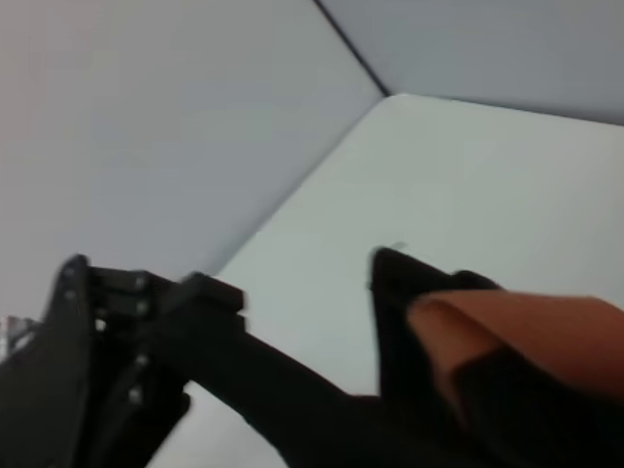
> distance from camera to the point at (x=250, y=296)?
Approximately 68.4cm
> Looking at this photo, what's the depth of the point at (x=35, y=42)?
Approximately 64.3cm
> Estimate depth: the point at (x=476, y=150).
Approximately 62.2cm
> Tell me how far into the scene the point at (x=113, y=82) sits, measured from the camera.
Approximately 67.5cm
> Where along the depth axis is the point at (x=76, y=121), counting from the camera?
Approximately 67.1cm
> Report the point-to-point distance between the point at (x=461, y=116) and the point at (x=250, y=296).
Approximately 22.1cm
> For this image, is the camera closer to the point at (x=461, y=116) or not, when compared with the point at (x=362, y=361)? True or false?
False
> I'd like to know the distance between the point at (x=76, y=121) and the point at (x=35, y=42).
Approximately 6.5cm
